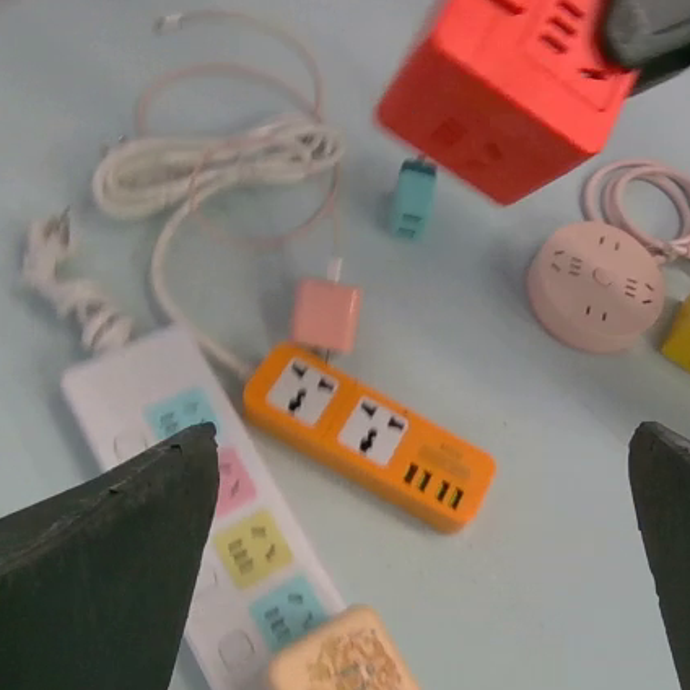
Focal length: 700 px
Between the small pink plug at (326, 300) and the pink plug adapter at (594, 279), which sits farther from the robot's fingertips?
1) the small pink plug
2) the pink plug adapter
2
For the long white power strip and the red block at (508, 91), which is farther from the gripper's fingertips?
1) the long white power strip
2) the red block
1
